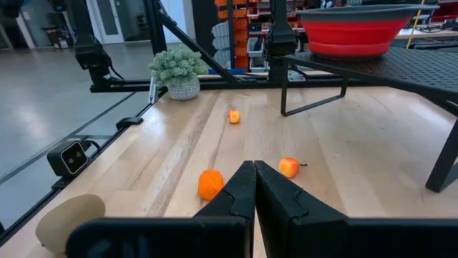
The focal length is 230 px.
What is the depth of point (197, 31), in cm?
311.7
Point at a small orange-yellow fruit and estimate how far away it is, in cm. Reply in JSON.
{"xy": [290, 165], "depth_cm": 34.6}
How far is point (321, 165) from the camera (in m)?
0.374
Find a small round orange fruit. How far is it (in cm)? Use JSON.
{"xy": [210, 178], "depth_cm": 32.0}
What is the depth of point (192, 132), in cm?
50.2
